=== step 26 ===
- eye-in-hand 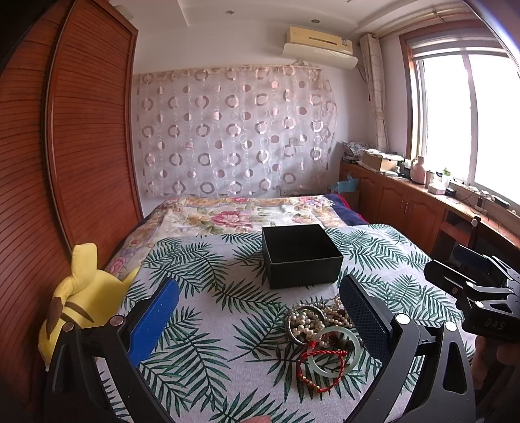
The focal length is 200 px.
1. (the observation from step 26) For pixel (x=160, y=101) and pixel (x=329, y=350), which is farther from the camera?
pixel (x=160, y=101)
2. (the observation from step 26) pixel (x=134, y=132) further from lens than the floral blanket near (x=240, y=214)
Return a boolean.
true
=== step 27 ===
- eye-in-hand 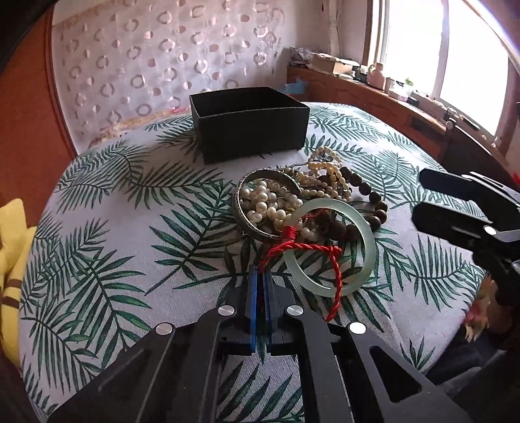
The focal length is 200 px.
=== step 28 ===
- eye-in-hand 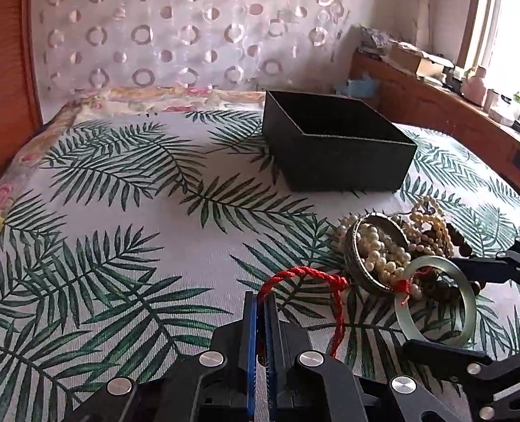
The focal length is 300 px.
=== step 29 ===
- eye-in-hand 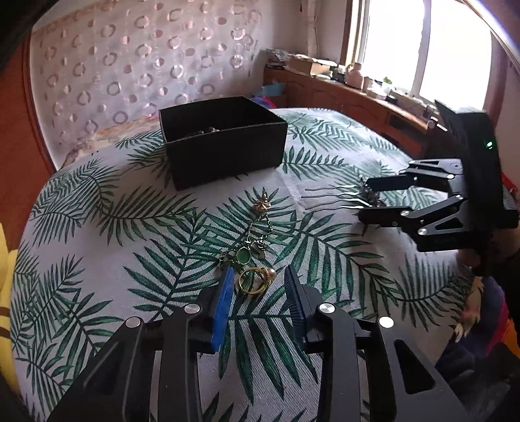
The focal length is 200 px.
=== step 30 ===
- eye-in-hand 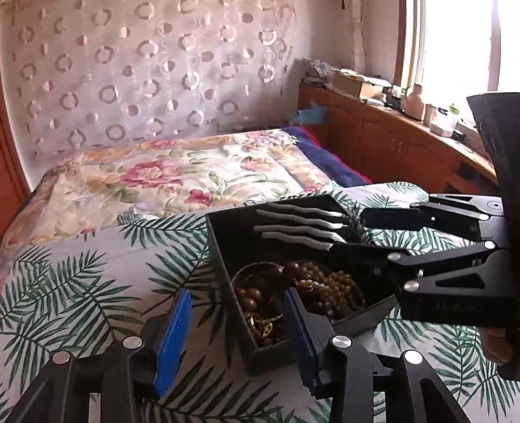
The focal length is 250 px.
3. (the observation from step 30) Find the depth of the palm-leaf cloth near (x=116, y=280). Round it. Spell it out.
twenty-one centimetres
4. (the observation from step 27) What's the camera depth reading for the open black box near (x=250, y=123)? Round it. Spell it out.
nineteen centimetres
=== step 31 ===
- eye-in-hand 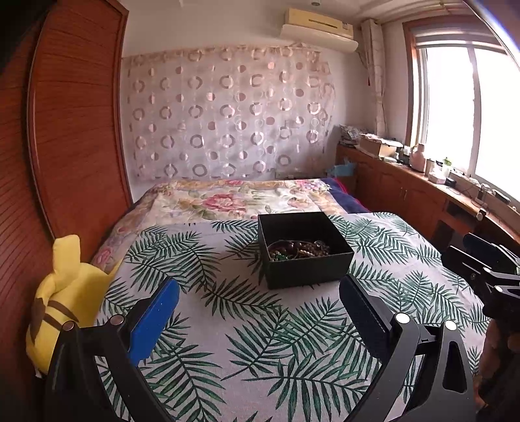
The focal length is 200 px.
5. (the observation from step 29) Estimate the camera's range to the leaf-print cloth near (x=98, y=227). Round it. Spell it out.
fifteen centimetres
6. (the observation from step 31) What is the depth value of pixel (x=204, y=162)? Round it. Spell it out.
two hundred three centimetres
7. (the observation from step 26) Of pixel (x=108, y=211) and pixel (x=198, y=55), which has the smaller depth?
pixel (x=108, y=211)
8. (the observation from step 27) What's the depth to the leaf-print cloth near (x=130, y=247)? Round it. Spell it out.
fourteen centimetres
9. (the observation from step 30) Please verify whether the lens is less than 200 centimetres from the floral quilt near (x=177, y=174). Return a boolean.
true
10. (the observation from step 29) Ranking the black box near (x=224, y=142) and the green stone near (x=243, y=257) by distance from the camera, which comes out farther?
the black box
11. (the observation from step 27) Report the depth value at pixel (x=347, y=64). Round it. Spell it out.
one hundred twenty-four centimetres
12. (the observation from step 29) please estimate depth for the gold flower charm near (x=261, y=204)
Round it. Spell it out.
eighteen centimetres
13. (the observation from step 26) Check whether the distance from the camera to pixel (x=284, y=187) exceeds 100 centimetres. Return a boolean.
true
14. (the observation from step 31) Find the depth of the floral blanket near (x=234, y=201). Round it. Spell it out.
one hundred twenty-three centimetres
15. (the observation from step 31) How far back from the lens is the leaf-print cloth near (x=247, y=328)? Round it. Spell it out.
twenty-two centimetres
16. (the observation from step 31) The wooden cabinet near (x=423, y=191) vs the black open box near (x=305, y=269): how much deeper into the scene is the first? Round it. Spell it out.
eighty centimetres
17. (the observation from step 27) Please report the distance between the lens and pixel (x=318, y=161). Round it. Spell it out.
nineteen centimetres
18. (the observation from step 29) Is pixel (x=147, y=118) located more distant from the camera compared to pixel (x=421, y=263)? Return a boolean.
true
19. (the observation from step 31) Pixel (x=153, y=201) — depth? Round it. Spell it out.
one hundred eleven centimetres
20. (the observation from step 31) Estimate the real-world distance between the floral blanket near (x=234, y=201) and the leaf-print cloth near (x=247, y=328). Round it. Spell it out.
one hundred five centimetres
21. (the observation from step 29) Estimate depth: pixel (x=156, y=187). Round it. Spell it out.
nineteen centimetres
